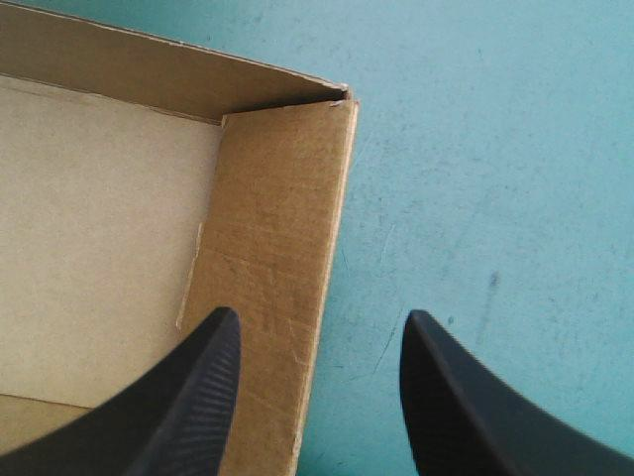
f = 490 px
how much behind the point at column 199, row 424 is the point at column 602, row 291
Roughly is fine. 23 cm
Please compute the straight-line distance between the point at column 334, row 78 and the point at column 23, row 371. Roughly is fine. 25 cm
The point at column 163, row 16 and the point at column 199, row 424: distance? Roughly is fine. 27 cm
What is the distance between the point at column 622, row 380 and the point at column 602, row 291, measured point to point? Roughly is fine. 6 cm
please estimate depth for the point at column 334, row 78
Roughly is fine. 30 cm
